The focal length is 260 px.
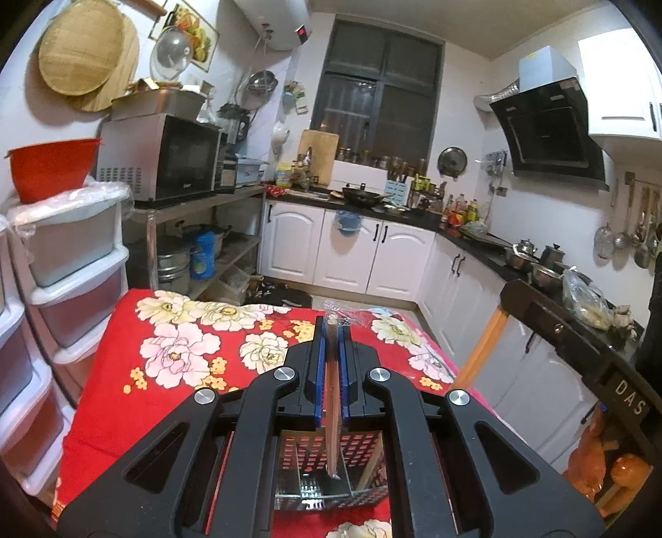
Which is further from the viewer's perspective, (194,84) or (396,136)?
(396,136)

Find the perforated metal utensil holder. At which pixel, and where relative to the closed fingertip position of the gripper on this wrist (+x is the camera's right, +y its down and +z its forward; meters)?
[364,451], offset (0.042, 0.195, 0.118)

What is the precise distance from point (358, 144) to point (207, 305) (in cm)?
207.9

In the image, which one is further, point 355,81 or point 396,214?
point 355,81

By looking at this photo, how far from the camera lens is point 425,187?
2.08 m

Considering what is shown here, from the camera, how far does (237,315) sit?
559 millimetres

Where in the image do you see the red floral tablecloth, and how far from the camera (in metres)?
(166, 373), 0.354 metres

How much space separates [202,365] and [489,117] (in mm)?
2777

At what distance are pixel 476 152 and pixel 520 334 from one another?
1920 mm

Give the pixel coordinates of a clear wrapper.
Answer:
[331, 414]

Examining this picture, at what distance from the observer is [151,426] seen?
25.1cm

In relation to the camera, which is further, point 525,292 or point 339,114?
point 339,114

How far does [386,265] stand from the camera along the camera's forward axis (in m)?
1.84

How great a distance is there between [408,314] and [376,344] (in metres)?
1.44

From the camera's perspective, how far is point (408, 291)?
6.274ft

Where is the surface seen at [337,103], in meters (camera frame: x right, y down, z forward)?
(0.068, -1.528, 2.081)

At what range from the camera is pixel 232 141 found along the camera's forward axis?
1051 millimetres

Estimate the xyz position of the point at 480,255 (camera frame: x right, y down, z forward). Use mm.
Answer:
(766, -42, 1141)

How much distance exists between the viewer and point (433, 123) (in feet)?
6.50

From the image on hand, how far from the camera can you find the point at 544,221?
1.19 metres
